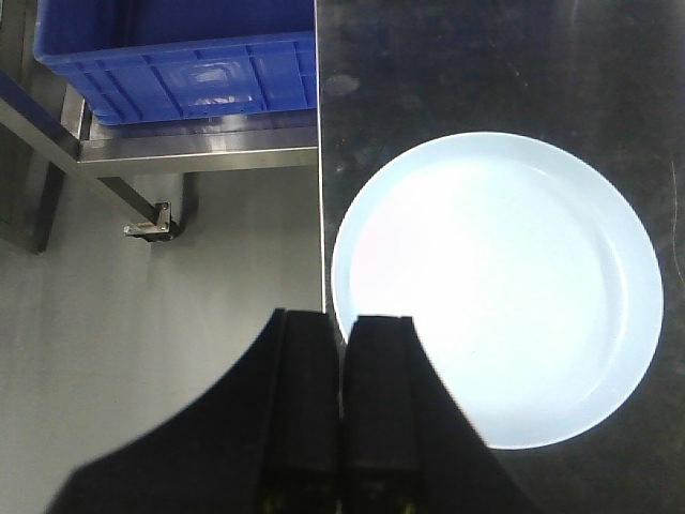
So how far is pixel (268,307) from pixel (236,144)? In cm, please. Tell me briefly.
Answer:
About 44.7 centimetres.
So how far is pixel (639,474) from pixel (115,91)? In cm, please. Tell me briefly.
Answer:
About 75.4 centimetres.
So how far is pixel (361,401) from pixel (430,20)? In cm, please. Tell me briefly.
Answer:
About 34.7 centimetres.
